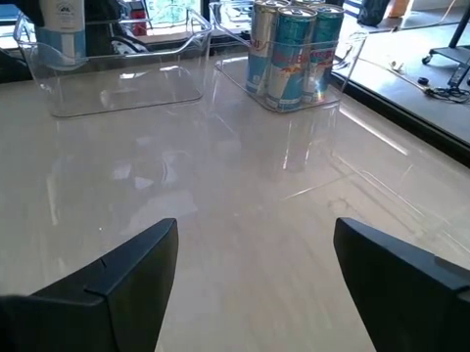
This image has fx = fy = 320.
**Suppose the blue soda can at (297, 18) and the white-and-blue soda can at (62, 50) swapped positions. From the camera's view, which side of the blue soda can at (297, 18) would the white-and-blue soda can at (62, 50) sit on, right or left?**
Right

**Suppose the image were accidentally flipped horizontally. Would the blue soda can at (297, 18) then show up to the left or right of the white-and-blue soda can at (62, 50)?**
Left

